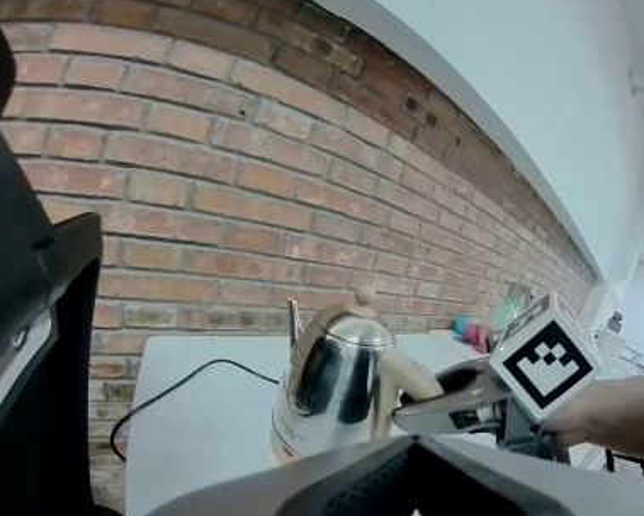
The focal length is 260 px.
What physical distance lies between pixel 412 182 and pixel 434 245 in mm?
212

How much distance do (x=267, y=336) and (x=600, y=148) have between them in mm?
1793

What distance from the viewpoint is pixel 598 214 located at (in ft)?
3.377

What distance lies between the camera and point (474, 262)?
2.782 ft

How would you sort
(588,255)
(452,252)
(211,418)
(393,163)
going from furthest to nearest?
1. (588,255)
2. (452,252)
3. (393,163)
4. (211,418)

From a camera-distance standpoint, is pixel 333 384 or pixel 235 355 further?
pixel 235 355

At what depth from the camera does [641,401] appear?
3.01 inches

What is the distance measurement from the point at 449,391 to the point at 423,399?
0.052 m

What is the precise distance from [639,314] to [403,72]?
228.40 inches

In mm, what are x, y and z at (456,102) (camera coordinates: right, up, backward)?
(315, 428, -581)

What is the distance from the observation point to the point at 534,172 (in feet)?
2.279

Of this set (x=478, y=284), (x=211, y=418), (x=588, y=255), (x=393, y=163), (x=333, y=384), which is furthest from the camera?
(x=588, y=255)

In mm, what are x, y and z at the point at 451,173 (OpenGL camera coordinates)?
(365, 267, -698)

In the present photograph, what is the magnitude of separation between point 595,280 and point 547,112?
281.6 centimetres

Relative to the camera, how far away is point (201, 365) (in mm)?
443

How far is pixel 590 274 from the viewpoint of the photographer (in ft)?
5.621

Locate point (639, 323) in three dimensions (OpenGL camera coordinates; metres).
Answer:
(5.567, -0.915, -2.193)

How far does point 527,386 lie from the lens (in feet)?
0.416

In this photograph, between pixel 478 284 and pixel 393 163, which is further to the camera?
pixel 478 284

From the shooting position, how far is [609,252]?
4.666 feet

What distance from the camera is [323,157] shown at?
22.18 inches

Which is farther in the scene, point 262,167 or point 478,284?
point 478,284

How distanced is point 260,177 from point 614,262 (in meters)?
3.420
